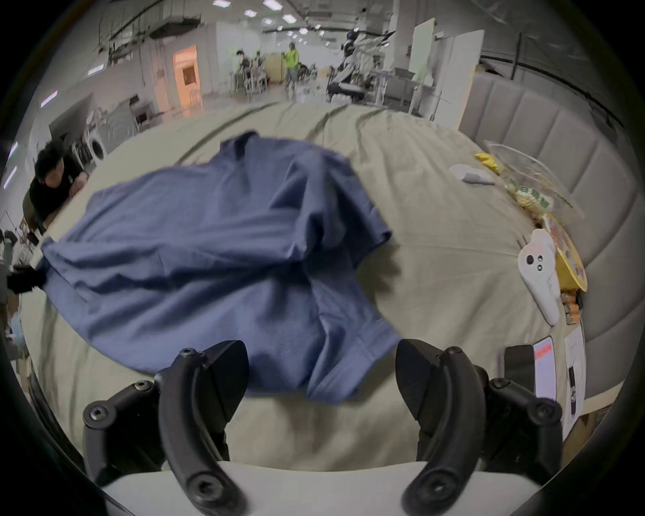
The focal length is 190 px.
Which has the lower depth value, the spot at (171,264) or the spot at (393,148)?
the spot at (171,264)
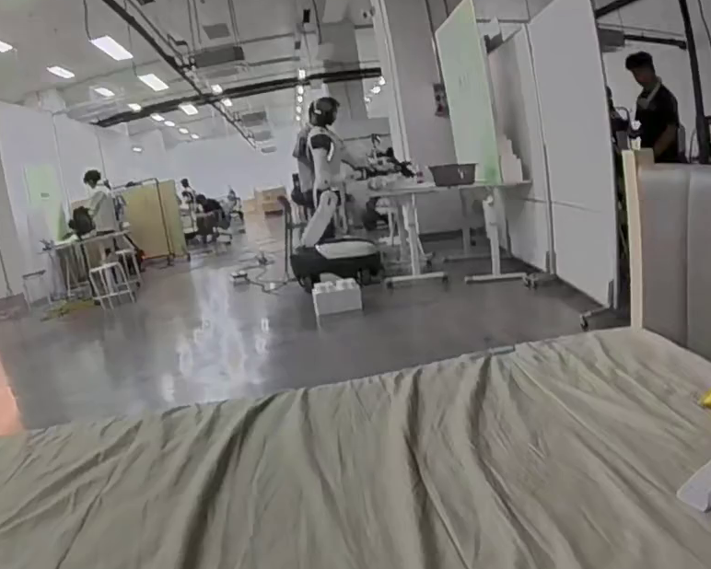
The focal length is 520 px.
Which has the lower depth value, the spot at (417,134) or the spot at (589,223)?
the spot at (589,223)
